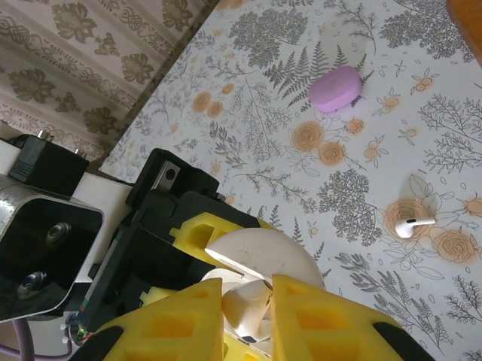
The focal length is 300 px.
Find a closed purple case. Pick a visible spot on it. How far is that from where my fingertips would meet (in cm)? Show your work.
Where the fingertips would meet: pixel (246, 292), depth ~ 9.3 cm
Closed purple case: pixel (337, 88), depth ~ 32.9 cm
Forward = object depth - fingertip depth = 32.9 - 9.3 = 23.6 cm
Right of the fingertips ~ 10.4 cm
Down from the fingertips ~ -13.9 cm
Distance = sqrt(forward**2 + right**2 + down**2) = sqrt(23.6**2 + 10.4**2 + (-13.9)**2) = 29.3 cm
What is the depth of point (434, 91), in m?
0.29
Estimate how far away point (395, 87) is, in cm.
31.9
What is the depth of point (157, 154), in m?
0.15
